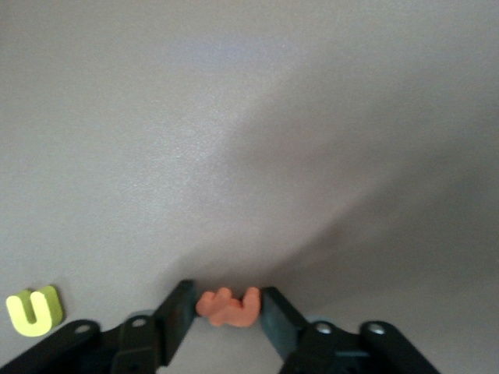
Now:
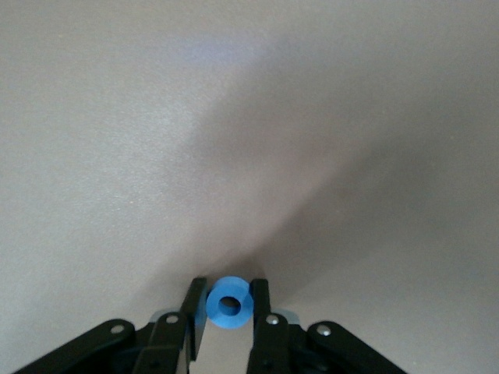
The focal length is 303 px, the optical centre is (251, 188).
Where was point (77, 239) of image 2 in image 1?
hidden
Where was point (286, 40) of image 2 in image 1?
[401, 177]
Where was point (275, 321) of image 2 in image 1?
on the gripper
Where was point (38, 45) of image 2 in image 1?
[153, 157]
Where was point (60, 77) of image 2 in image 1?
[169, 188]
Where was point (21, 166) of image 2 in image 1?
[122, 263]
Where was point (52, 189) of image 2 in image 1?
[147, 289]
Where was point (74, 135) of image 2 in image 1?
[175, 243]
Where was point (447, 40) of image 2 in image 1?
out of view
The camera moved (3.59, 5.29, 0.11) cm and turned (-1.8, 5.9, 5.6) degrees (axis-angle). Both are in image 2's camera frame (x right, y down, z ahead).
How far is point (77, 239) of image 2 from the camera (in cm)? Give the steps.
Match in image 1: hidden, so can't triangulate
Estimated depth ≈ 15.5 cm
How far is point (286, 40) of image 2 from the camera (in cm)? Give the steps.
Match in image 1: (401, 177)
Lens distortion: small
Corrected for the turn = (401, 177) rotated by (1.8, -5.9, -5.6) degrees = (362, 156)
Shift in y = 156 − 40 = 116 px
Pixels from centre = 156 − 188 = -32 px
Depth = (focal length × move down − pixels from centre × move ahead) ÷ shift = (303 × 5.29 − (-32) × 0.11) ÷ 116 = (1602.87 − (-3.52)) ÷ 116 = 1606.39 ÷ 116 = 13.8 cm
